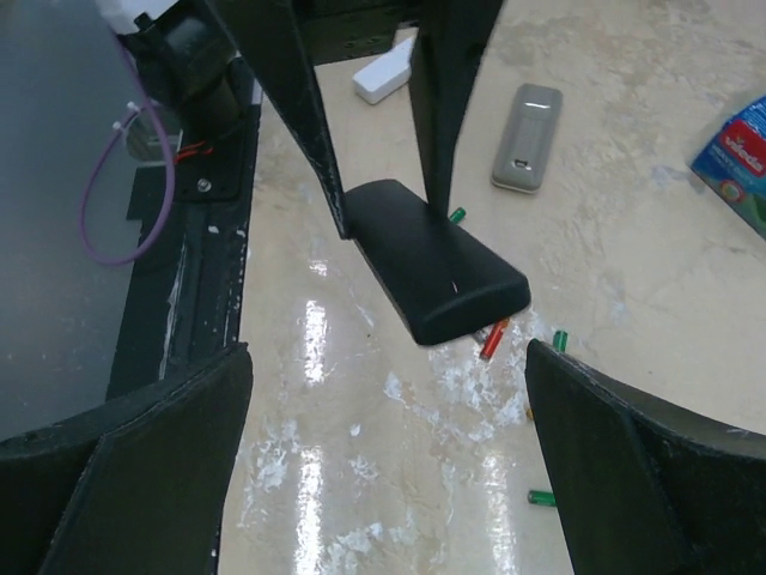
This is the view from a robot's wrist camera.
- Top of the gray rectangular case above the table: 21 mm
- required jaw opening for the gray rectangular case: 48 mm
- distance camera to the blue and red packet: 424 mm
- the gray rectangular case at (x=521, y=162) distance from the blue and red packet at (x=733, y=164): 188 mm
